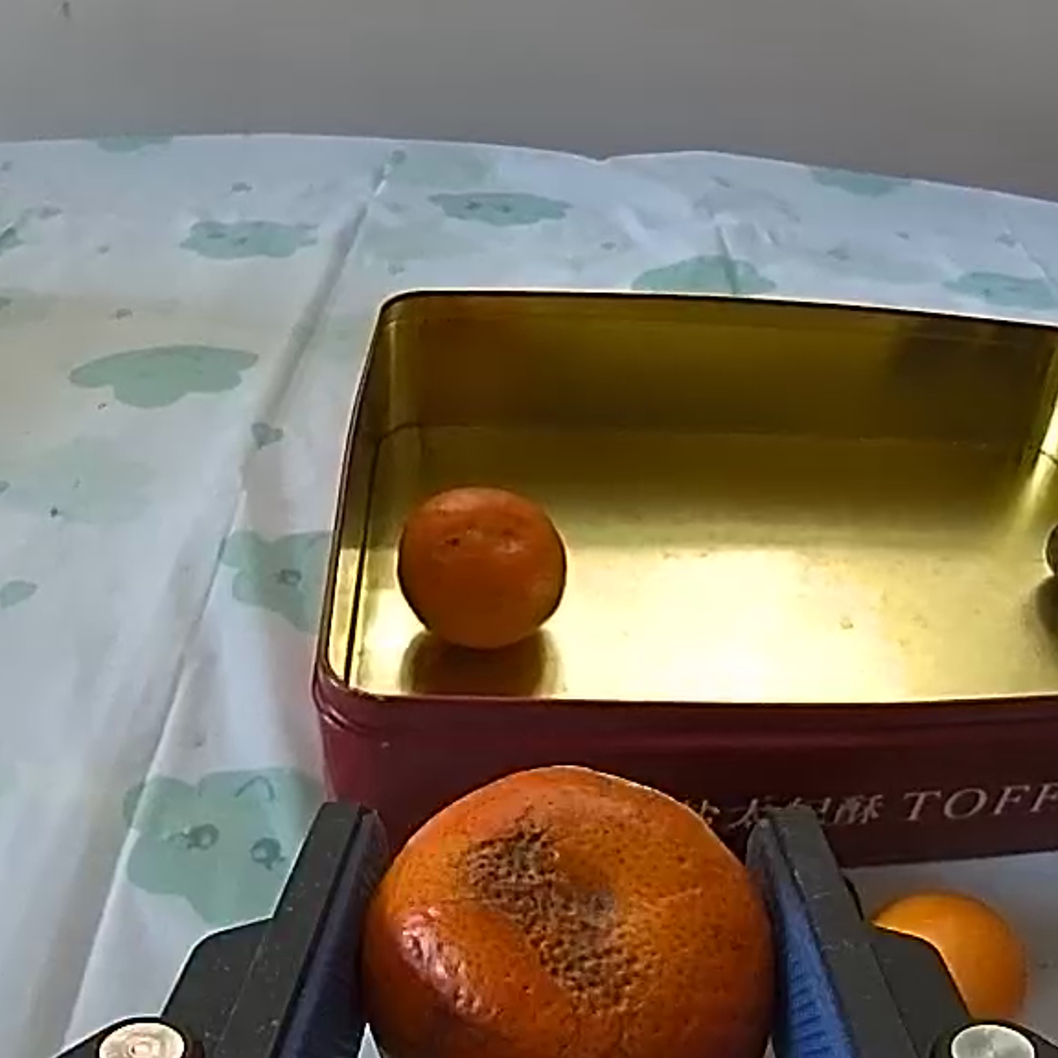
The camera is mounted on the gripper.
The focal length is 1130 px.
### Is the small orange at (x=479, y=567) nearer to the camera than the blemished tangerine at (x=560, y=943), or the other way round?
the blemished tangerine

### the small orange at (x=479, y=567) how wide
In metres, please.
~0.040 m

